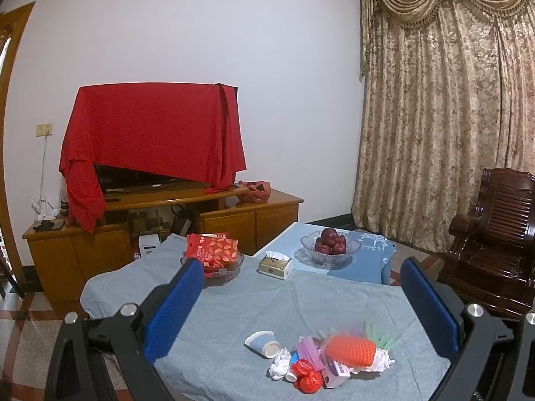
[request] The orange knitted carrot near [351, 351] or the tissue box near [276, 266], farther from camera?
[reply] The tissue box
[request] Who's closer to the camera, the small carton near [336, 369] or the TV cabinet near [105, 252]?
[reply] The small carton
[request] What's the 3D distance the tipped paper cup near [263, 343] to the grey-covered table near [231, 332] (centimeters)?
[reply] 12.7 cm
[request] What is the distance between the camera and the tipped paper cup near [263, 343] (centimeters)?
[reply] 50.2 cm
